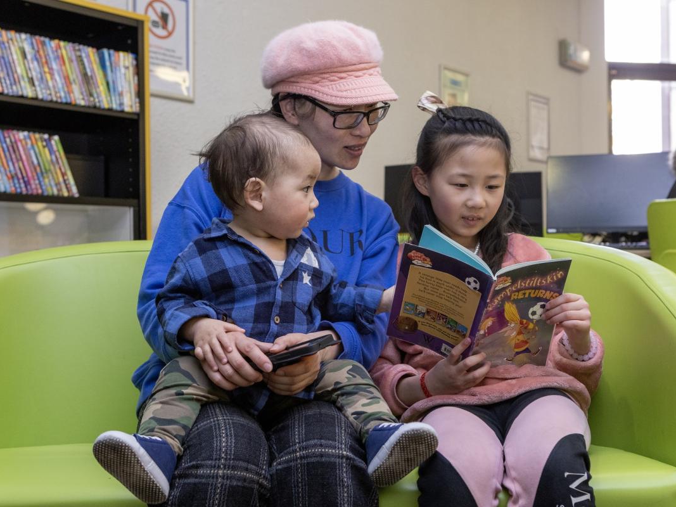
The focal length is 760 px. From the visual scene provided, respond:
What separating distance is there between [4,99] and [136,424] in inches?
53.8

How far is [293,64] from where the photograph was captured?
148cm

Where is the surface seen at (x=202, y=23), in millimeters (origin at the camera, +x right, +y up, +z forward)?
(-582, 986, 3260)

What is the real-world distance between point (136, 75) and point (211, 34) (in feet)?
2.38

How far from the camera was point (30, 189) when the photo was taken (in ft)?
8.28

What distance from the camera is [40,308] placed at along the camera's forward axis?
150cm

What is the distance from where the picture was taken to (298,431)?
1.13 m

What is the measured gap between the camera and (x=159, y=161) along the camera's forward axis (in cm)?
313

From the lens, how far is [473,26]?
193 inches

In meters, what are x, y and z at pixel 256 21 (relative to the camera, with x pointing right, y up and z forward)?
(-0.37, 1.06, 3.48)

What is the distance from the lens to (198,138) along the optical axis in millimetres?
3268

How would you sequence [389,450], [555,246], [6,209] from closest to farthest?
[389,450] → [555,246] → [6,209]

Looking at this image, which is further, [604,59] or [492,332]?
[604,59]

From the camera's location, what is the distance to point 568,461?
1132 mm

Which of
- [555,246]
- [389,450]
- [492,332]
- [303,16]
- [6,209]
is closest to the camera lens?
[389,450]

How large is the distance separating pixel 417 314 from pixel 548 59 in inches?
191

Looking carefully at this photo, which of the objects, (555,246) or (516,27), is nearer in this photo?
(555,246)

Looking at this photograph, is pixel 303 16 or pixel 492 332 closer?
pixel 492 332

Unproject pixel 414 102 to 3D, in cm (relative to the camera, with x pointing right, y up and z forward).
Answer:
(44, 87, 439)

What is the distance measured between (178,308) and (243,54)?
8.10 feet

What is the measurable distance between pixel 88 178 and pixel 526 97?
11.5ft

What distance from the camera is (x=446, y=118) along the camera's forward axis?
5.24 ft

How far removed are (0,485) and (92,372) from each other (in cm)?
42
